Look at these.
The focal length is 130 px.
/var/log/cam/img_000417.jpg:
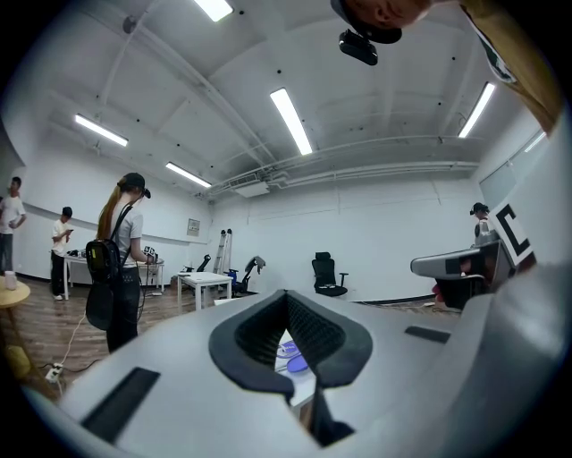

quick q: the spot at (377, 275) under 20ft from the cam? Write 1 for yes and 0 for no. 1
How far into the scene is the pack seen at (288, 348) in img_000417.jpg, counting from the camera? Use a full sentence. The z-distance from the camera to the pack seen at (288, 348) in img_000417.jpg is 1.1ft.
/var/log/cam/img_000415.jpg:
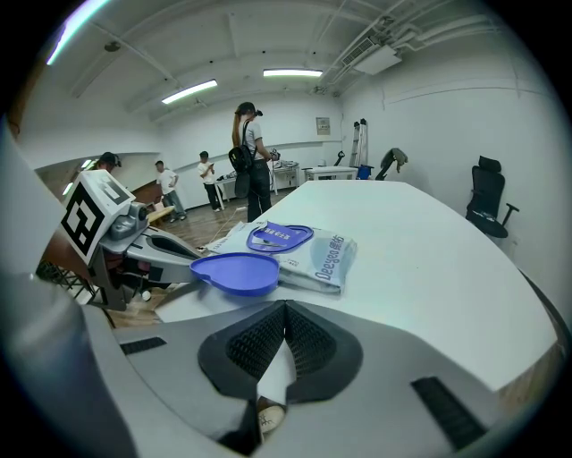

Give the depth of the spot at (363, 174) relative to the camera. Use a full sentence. From where the picture was taken, the spot at (363, 174) is about 6.9ft away.
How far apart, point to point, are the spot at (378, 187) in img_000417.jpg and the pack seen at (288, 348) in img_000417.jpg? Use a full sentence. distance from the spot at (378, 187) in img_000417.jpg to the pack seen at (288, 348) in img_000417.jpg is roughly 11.6ft
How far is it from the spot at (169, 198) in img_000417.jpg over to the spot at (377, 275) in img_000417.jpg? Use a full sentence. Taking depth into account, the spot at (169, 198) in img_000417.jpg and the spot at (377, 275) in img_000417.jpg are 18.6ft apart.
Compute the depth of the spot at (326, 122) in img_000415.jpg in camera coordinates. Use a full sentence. The camera depth at the spot at (326, 122) in img_000415.jpg is 11.0ft.
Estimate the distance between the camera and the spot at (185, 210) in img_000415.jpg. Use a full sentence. The spot at (185, 210) in img_000415.jpg has a depth from the camera of 12.6ft.
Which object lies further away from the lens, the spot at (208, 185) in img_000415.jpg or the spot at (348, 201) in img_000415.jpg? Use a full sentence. Looking at the spot at (208, 185) in img_000415.jpg and the spot at (348, 201) in img_000415.jpg, the one further back is the spot at (208, 185) in img_000415.jpg.
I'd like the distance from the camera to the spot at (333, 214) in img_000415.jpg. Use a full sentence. In camera coordinates, the spot at (333, 214) in img_000415.jpg has a depth of 1.1ft.
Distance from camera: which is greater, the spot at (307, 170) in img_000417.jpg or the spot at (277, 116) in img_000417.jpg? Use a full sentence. Depth comparison of the spot at (307, 170) in img_000417.jpg and the spot at (277, 116) in img_000417.jpg: the farther is the spot at (307, 170) in img_000417.jpg.
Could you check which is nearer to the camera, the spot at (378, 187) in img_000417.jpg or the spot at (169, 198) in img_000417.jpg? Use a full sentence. Between the spot at (378, 187) in img_000417.jpg and the spot at (169, 198) in img_000417.jpg, the one more in the foreground is the spot at (378, 187) in img_000417.jpg.
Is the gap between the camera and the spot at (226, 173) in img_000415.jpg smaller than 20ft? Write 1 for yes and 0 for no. 1
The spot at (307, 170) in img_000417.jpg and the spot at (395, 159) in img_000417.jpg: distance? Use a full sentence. The spot at (395, 159) in img_000417.jpg lies at a distance from the spot at (307, 170) in img_000417.jpg of about 7.6ft.
